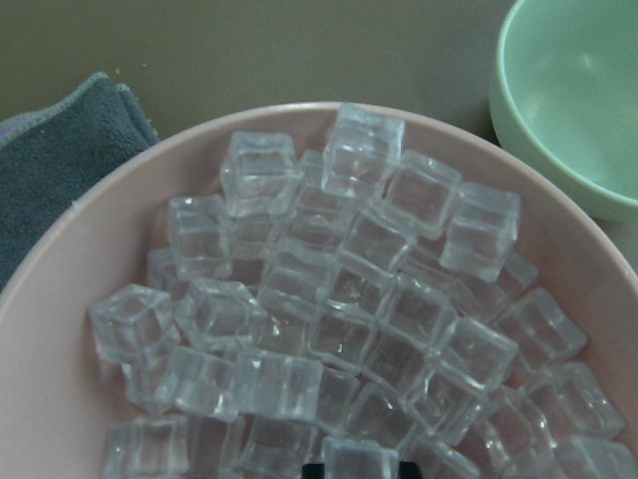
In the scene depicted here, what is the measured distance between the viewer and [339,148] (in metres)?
0.159

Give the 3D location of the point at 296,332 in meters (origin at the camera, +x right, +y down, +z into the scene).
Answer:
(-0.009, 0.037, 0.181)

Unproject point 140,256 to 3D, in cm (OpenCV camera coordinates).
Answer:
(-6.5, 0.7, 16.6)

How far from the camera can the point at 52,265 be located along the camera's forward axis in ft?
0.457

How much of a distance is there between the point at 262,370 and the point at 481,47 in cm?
23.2

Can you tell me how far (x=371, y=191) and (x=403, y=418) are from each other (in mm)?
87

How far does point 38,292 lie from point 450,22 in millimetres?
270

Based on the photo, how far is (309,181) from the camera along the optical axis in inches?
6.47

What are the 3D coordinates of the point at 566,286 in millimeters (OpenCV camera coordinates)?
(86, 17, 160)

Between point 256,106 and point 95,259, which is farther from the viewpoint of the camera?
point 256,106

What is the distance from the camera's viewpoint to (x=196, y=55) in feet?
0.908

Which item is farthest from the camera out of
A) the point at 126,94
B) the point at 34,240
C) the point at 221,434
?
the point at 126,94

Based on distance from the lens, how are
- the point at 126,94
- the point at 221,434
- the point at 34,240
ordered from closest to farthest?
the point at 221,434
the point at 34,240
the point at 126,94

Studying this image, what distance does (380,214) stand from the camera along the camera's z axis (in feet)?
0.543

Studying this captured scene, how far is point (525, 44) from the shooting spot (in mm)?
234

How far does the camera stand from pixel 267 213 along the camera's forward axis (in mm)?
169

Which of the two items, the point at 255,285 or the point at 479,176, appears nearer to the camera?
the point at 479,176

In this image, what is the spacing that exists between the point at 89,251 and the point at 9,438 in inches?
2.25

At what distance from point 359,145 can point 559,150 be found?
0.147 metres

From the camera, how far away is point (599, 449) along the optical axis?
0.141 m

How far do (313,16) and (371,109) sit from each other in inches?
6.47

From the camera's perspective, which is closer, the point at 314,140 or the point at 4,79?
the point at 314,140

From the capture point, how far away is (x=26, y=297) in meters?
0.135
